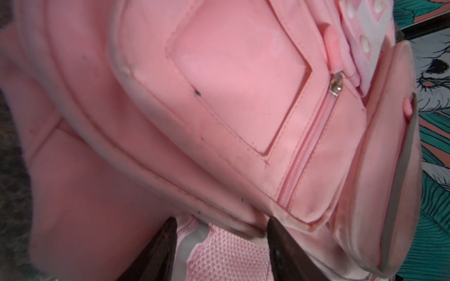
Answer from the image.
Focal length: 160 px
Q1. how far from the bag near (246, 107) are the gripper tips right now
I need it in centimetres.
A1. Looks like 7 centimetres.

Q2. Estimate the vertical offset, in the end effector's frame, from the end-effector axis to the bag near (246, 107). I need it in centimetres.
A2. It's 6 centimetres up.

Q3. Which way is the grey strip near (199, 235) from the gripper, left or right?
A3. Easy: left.

